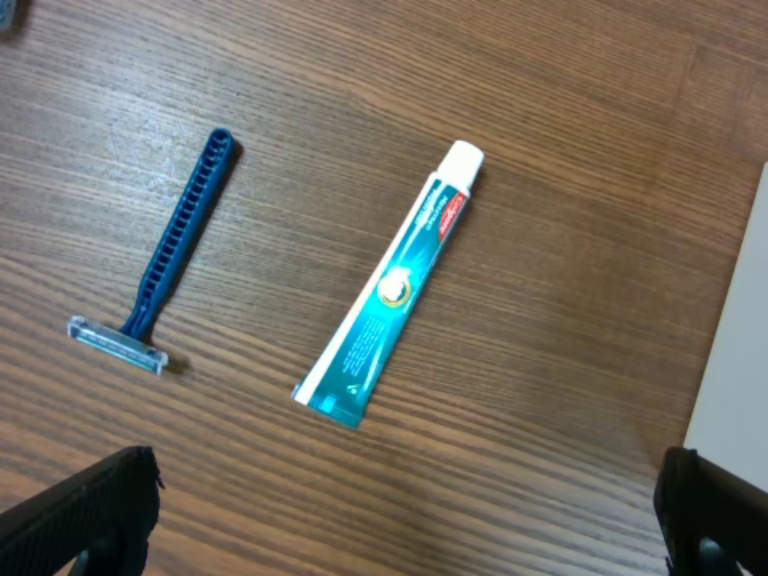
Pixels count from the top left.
What's the fingertip-to-target distance if the target is the toothpaste tube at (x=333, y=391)? -> approx. 0.154 m
left shift needed to align gripper with the razor at (x=124, y=343)? Answer yes or no. -> yes
Tell me the along-axis distance from the gripper's tips to the razor at (x=124, y=343). -> approx. 0.120 m
